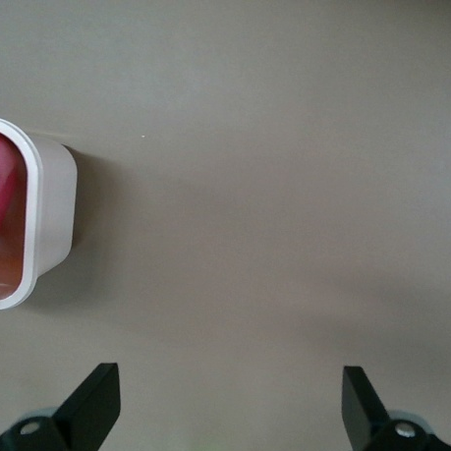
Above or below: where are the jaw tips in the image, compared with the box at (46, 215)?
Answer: below
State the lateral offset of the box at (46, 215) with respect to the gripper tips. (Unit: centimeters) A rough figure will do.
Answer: 25cm to the left
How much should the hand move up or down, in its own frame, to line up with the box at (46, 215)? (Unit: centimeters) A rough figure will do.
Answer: 5cm up
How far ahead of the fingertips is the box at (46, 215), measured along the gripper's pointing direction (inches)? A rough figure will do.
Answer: 13in
